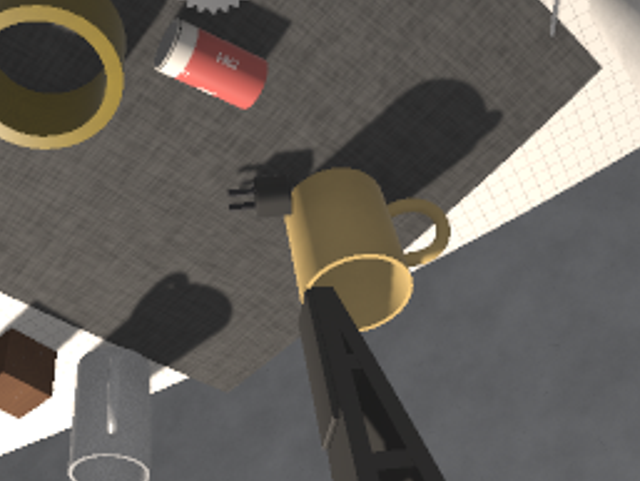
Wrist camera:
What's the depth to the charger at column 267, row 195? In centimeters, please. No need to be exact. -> Roughly 51 centimeters from the viewpoint.
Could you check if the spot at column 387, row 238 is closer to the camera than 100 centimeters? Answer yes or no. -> Yes
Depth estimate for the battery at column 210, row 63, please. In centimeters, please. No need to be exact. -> Looks like 42 centimeters.
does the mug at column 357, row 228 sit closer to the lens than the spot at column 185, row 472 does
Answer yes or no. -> Yes
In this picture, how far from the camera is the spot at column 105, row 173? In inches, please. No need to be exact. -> Depth: 20 inches.
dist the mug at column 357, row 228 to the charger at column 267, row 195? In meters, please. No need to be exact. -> About 0.07 meters.
